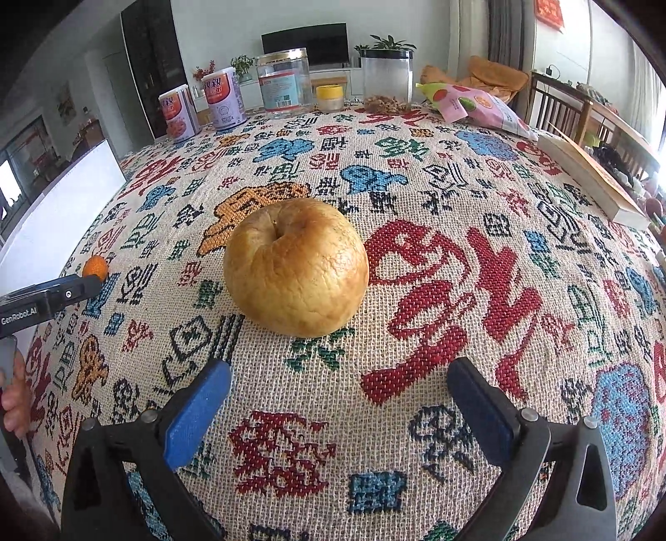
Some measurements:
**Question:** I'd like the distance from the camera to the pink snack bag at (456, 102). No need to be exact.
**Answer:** Approximately 27 cm

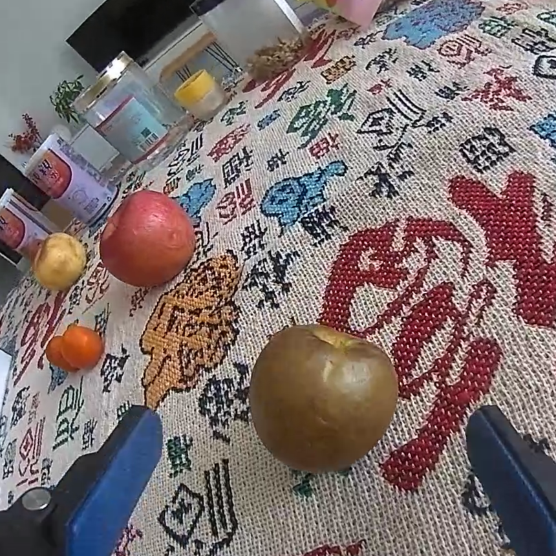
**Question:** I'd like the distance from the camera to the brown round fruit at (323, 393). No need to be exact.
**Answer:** Approximately 12 cm

